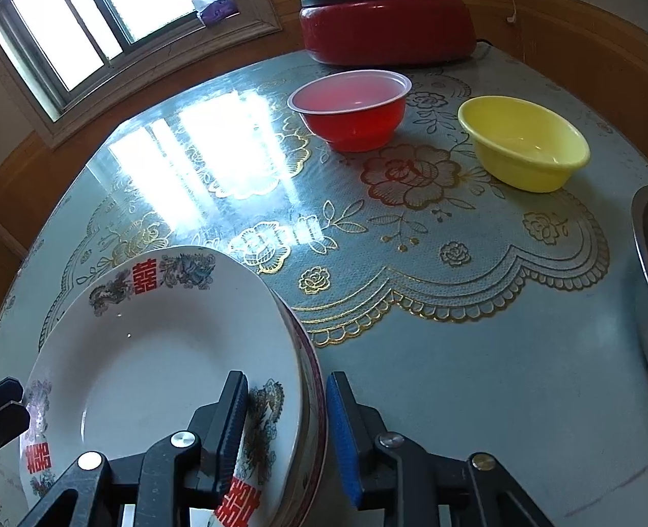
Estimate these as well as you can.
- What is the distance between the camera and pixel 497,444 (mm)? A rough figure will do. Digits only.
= 118
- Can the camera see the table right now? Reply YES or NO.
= YES.
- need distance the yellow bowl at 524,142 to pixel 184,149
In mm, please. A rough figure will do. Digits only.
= 432
